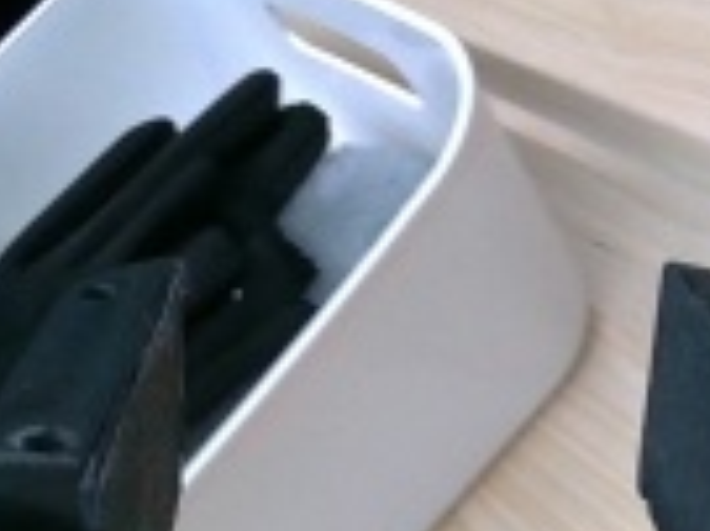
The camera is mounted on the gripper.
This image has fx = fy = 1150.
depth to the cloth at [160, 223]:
0.276 m
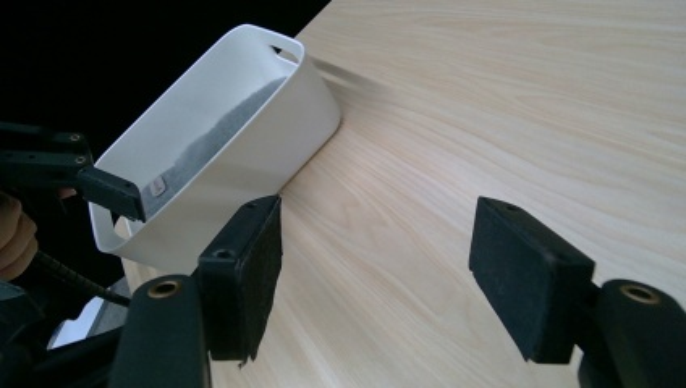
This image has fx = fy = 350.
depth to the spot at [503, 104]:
0.313 m
